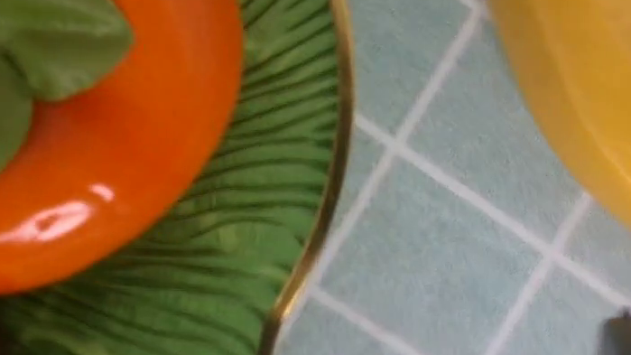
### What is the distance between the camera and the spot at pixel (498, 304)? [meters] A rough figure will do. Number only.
0.22

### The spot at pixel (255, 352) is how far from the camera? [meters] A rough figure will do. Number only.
0.18

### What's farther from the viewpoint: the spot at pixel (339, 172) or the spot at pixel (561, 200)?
spot at pixel (561, 200)

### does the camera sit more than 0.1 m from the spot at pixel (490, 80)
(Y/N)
Y

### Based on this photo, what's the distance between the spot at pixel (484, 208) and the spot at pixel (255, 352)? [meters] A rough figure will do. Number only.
0.08

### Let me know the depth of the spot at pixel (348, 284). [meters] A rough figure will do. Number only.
0.21

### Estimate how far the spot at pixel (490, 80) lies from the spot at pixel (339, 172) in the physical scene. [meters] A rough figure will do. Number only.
0.06

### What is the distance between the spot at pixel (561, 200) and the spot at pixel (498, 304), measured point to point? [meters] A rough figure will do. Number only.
0.03

